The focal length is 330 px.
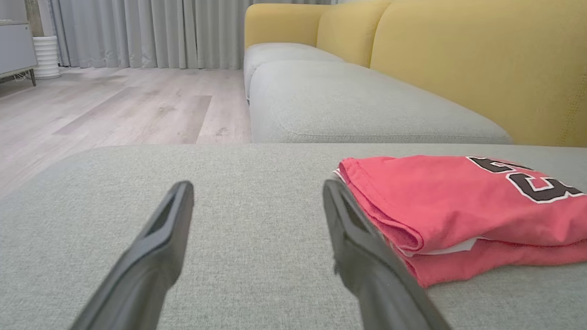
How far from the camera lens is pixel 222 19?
340.2cm

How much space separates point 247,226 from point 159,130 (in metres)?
1.502

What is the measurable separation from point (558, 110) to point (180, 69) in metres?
3.323

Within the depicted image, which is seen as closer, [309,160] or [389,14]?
[309,160]

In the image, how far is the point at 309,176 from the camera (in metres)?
0.382

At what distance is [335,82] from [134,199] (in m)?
0.833

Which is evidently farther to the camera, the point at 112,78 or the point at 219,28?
the point at 219,28

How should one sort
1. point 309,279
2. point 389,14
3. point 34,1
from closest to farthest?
point 309,279 → point 389,14 → point 34,1

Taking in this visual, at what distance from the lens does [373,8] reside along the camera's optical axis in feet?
5.627

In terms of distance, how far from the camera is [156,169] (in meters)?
0.385

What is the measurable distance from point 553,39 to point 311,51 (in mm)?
1478

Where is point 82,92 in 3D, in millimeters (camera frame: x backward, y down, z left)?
(-2269, -547, 1587)

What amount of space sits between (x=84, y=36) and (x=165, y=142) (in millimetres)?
2679

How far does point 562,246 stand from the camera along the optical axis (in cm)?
27.7

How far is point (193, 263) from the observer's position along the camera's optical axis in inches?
9.53

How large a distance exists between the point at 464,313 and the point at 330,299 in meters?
0.089

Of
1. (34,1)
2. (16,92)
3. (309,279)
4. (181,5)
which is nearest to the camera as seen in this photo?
(309,279)

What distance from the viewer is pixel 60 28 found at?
3.132 meters

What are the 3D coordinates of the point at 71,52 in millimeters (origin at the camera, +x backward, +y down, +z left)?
(-3235, -1228, 2395)

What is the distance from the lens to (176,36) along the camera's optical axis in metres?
3.383

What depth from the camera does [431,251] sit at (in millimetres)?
243

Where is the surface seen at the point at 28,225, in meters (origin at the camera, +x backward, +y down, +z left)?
(-0.276, 0.058, 0.250)

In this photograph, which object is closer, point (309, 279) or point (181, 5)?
point (309, 279)
